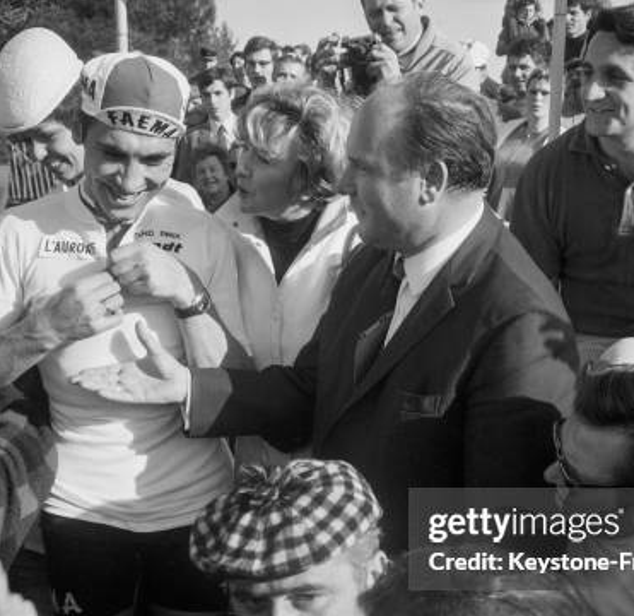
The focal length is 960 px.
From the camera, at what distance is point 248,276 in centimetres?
233

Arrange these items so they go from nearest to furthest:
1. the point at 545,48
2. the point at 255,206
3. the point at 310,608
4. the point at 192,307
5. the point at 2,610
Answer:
1. the point at 2,610
2. the point at 310,608
3. the point at 192,307
4. the point at 255,206
5. the point at 545,48

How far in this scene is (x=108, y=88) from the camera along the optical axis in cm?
214

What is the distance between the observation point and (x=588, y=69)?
8.95ft

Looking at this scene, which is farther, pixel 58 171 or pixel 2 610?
pixel 58 171

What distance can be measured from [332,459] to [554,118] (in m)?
2.09

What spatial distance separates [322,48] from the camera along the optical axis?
24.7 ft

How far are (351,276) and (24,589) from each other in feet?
3.68

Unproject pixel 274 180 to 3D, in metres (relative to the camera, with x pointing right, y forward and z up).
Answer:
(-0.11, 2.61, 0.34)

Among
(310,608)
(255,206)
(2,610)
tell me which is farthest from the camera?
(255,206)

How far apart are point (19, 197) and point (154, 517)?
162 inches

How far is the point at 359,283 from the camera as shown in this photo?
87.2 inches

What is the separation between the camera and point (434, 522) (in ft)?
6.12

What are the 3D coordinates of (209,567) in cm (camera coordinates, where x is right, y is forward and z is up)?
(-19, 164, -45)

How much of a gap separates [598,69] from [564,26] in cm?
103

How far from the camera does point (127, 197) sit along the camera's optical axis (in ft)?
7.21

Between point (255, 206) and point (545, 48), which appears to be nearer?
point (255, 206)

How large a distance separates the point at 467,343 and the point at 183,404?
0.65 m

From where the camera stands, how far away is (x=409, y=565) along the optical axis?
172cm

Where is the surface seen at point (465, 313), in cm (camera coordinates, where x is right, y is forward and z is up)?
(29, 187, -1)

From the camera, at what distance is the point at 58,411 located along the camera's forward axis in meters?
2.20

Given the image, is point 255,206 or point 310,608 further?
point 255,206

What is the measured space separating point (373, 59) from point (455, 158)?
2267 millimetres
